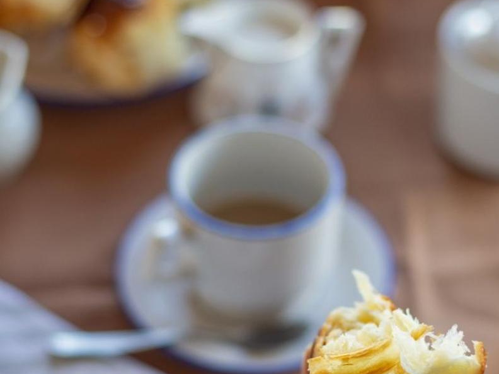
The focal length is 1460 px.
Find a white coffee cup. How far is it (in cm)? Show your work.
Pixel: (256, 249)
Edges: (256, 116), (258, 322)
Span in pixels = √((258 - 256)² + (322 - 116)²) = 206 px
Actual span ≈ 10.4 cm
Depth = focal length · actual span / span in pixels = 1460 · 10.4 / 206 = 73.7 cm
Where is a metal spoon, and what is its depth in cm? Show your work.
Pixel: (166, 338)
Edges: (48, 344), (305, 330)
Span in pixels = √((305 - 48)² + (344 - 330)²) = 257 px
Actual span ≈ 12.8 cm
Depth = focal length · actual span / span in pixels = 1460 · 12.8 / 257 = 72.7 cm
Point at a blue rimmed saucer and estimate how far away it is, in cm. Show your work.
Pixel: (228, 355)
Edges: (119, 299), (394, 281)
Span in pixels = √((394 - 119)² + (299 - 281)²) = 276 px
Actual span ≈ 14.4 cm
Depth = focal length · actual span / span in pixels = 1460 · 14.4 / 276 = 76.2 cm
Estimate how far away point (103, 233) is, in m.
0.798
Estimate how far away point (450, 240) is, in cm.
80.5
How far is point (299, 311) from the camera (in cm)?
74.9
